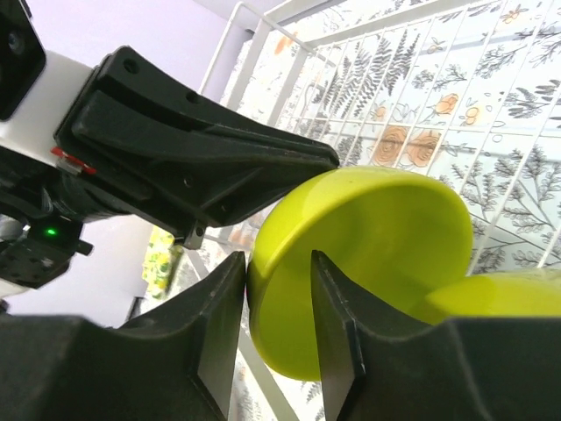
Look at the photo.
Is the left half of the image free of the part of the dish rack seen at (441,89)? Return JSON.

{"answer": "yes"}

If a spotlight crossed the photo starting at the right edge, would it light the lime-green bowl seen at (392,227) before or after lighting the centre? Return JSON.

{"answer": "before"}

